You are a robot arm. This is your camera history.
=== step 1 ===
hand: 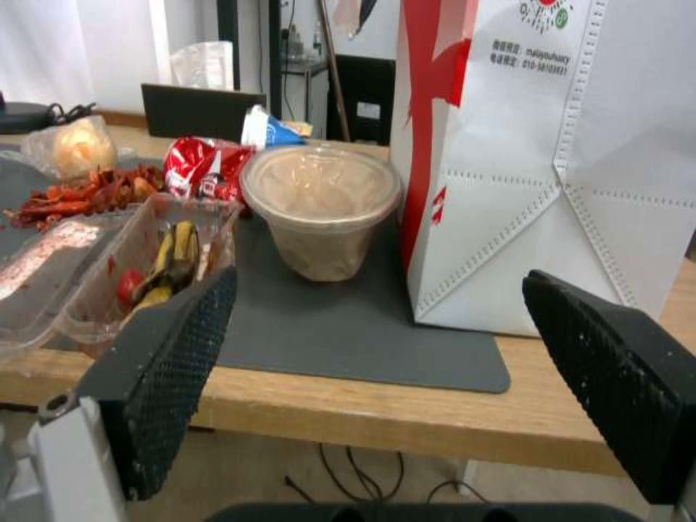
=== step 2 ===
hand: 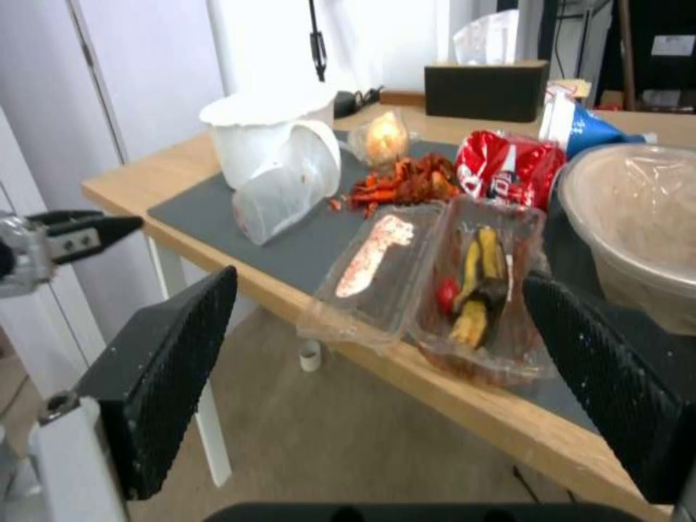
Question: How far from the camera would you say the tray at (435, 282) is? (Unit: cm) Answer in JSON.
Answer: {"value_cm": 30.9}

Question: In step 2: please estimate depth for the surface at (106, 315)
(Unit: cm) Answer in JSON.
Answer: {"value_cm": 125.4}

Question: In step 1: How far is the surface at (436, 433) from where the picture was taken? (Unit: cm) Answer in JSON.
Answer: {"value_cm": 20.8}

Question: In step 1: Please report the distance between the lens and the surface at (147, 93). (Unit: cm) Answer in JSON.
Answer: {"value_cm": 70.3}

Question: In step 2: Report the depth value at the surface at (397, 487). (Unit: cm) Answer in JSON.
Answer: {"value_cm": 102.9}

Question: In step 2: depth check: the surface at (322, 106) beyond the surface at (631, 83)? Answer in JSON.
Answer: {"value": false}

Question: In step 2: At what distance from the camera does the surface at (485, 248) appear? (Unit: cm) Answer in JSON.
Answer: {"value_cm": 32.3}

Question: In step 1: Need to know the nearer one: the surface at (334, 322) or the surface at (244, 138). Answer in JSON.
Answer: {"value": "surface at (334, 322)"}

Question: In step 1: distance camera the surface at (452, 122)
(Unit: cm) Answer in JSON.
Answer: {"value_cm": 22.4}

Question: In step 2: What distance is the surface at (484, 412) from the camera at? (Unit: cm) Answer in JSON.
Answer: {"value_cm": 23.6}

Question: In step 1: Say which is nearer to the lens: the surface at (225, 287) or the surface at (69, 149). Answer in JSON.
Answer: {"value": "surface at (225, 287)"}

